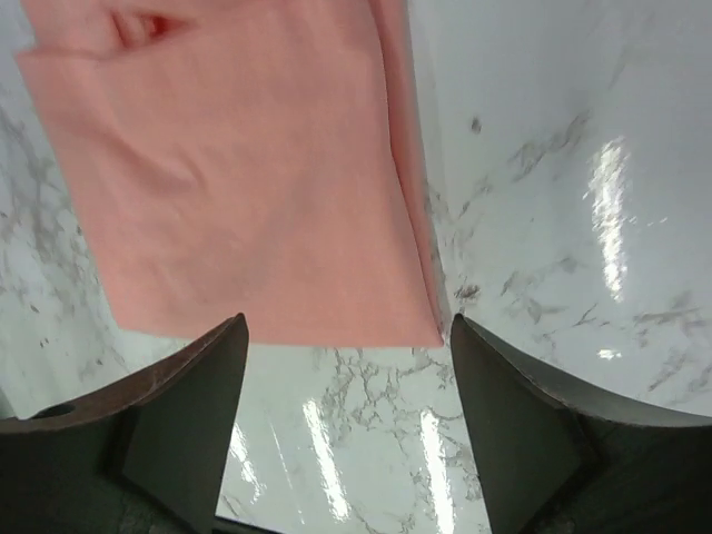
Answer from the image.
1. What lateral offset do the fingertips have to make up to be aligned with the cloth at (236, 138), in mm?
left: 61 millimetres
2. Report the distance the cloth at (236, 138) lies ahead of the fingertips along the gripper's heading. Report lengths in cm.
approximately 12.7 centimetres
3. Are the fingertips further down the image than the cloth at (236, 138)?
yes
